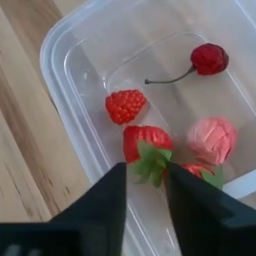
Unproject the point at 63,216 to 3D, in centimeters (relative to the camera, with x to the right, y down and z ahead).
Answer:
(-1.6, 2.2, 6.0)

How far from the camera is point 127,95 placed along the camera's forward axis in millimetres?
165

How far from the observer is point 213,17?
0.175 m

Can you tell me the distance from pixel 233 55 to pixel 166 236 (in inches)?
5.26

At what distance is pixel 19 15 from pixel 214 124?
190mm

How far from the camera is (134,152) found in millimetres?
134

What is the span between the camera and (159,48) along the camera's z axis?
0.180 meters

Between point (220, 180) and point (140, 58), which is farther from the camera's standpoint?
point (140, 58)

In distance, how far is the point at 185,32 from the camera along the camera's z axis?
177 mm

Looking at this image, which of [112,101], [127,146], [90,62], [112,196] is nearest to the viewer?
[112,196]

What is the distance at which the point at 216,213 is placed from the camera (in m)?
0.062

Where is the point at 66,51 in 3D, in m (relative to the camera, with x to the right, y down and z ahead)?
(-0.037, -0.046, 0.145)

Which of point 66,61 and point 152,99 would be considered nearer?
point 66,61

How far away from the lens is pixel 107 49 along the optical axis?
190 mm

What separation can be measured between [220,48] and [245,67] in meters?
0.024

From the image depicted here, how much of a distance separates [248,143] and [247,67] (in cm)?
5.2

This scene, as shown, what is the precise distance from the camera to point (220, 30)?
0.172m

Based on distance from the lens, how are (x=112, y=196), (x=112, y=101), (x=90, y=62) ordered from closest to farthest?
(x=112, y=196) < (x=112, y=101) < (x=90, y=62)

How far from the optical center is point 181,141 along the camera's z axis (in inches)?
6.64

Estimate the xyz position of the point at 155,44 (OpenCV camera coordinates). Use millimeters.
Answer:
(21, -62, 181)

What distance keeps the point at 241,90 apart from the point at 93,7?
0.109 m

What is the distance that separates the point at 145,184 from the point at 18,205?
106mm
